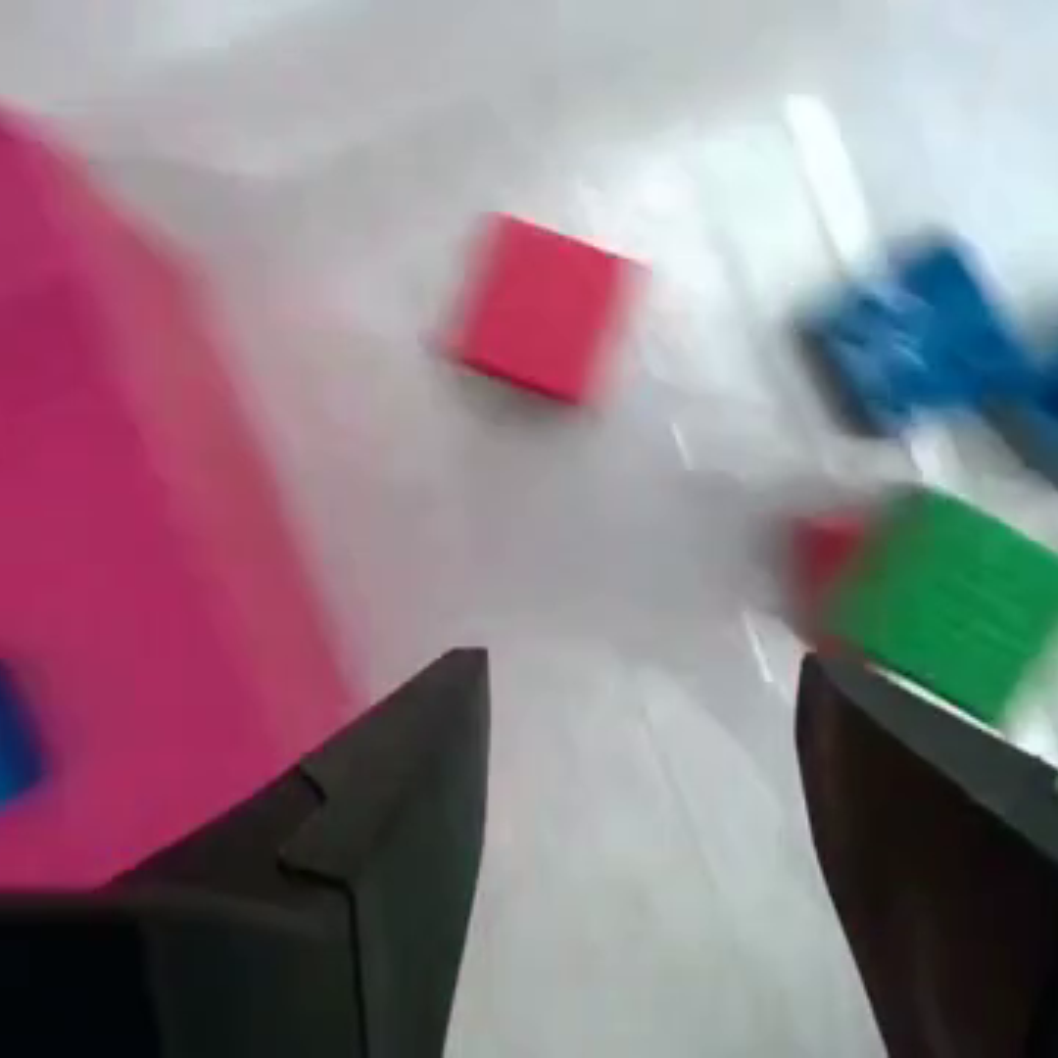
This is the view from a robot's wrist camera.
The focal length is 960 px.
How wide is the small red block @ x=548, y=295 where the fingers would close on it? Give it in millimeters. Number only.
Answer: 29
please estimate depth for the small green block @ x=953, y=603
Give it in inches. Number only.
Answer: 6.4
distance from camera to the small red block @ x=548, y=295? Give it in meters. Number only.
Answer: 0.188
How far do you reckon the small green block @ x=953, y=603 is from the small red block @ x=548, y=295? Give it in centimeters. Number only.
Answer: 9.4
